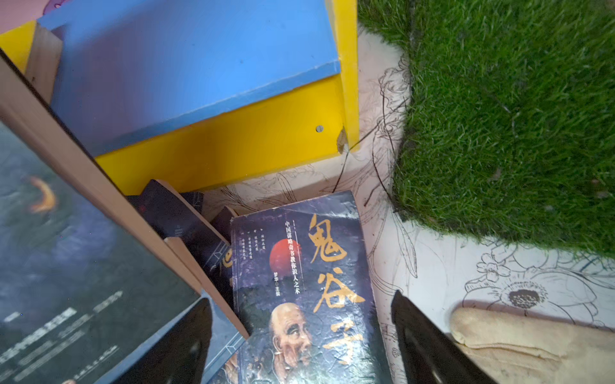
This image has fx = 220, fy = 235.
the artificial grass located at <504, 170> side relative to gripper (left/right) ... right
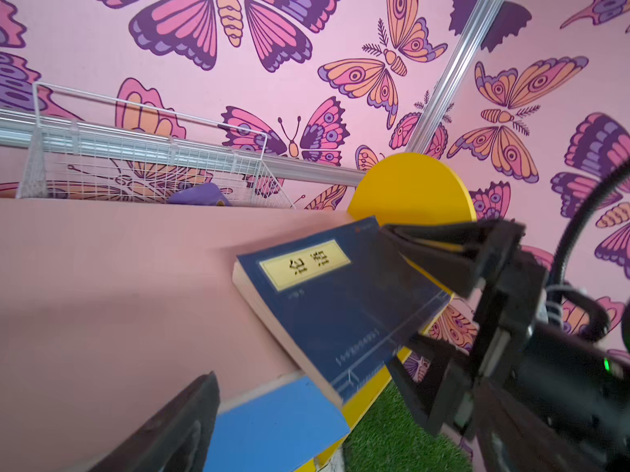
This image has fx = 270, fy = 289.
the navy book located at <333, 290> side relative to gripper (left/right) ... left
